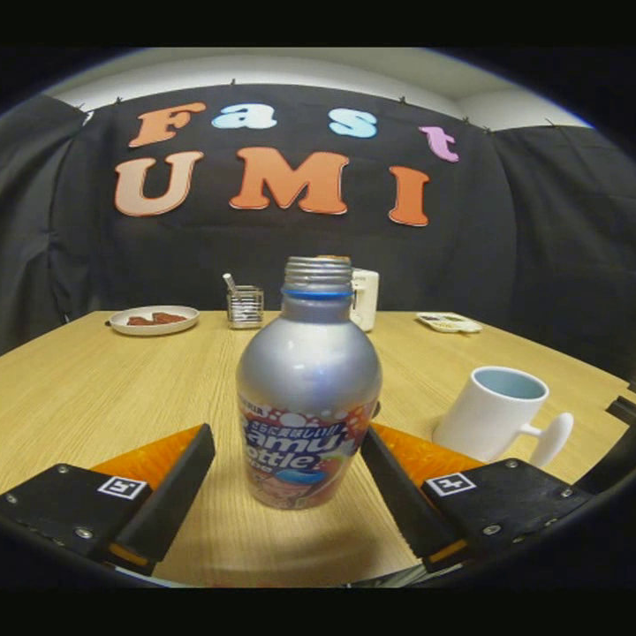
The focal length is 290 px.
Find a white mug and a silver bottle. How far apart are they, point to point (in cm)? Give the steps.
White mug: pixel (494, 412), depth ≈ 13.5 cm
Silver bottle: pixel (308, 389), depth ≈ 9.8 cm
Difference across the image ≈ 12.9 cm
Depth difference = 13.5 - 9.8 = 3.7 cm
Total distance = √(difference across the image² + depth difference²) = √(12.9² + 3.7²) = 13.4 cm
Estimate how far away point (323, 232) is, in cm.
69.6
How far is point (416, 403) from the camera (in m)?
0.265
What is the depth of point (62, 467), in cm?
6.9
